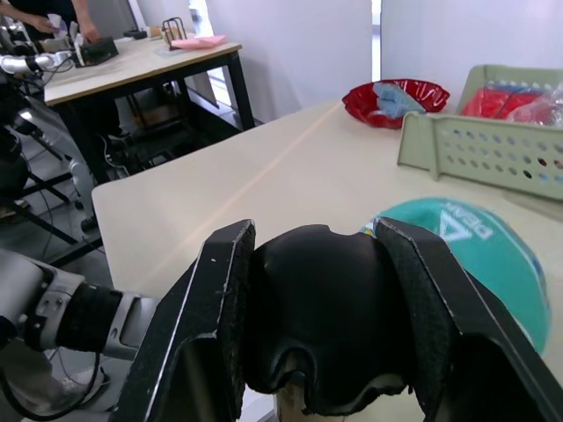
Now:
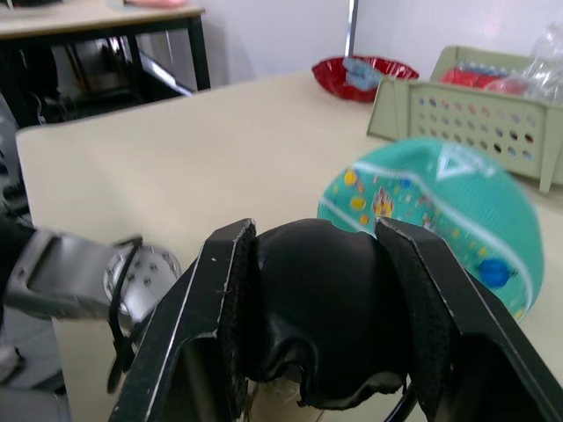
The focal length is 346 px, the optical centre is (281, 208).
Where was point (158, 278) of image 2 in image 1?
hidden
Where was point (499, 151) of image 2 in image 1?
[529, 177]
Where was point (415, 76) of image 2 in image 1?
[446, 95]
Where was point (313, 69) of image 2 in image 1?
[344, 99]
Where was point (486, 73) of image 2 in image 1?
[516, 90]
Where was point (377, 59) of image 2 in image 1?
[408, 80]
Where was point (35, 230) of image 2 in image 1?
[121, 292]
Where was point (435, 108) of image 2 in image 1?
[460, 139]
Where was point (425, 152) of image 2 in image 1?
[432, 212]
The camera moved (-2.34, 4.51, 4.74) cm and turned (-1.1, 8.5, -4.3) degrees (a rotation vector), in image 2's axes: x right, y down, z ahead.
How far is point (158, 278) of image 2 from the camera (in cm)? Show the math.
Match in image 1: hidden, so can't triangulate
Estimated depth: about 26.4 cm
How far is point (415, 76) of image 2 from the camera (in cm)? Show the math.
Match in image 1: (446, 95)
Lens distortion: small
Without the rotation = (446, 95) rotated by (1.1, -8.5, 4.3) degrees = (395, 105)
Parallax in y = 105 - 76 = 29 px
Pixels from centre = 105 - 208 = -103 px
Depth = (focal length * move down - pixels from centre * move ahead) / parallax = (346 * 4.51 - (-103) * 4.74) / 29 = (1560.46 - (-488.22)) / 29 = 2048.68 / 29 = 70.6 cm
